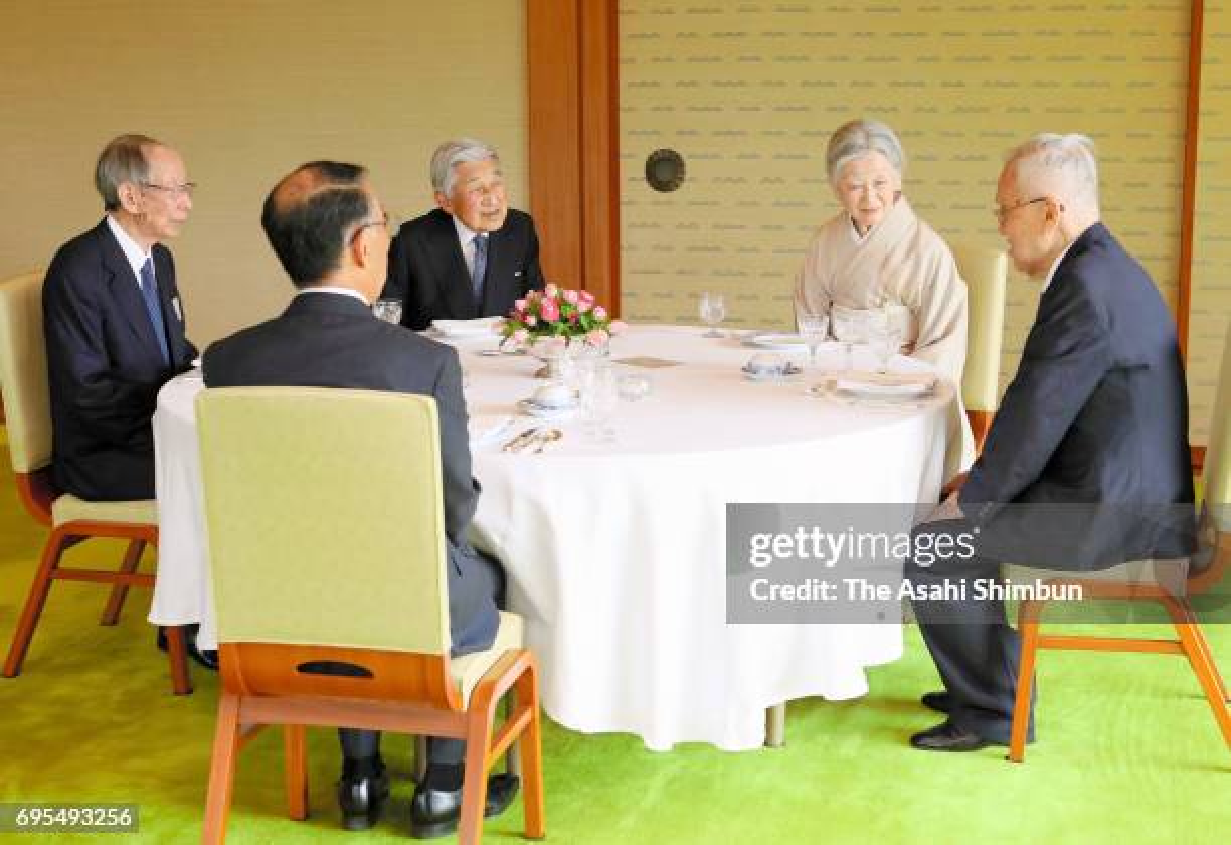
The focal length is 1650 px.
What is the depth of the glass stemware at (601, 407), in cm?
348.4
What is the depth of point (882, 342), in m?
3.95
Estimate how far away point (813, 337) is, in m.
4.04
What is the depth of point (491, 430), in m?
3.44
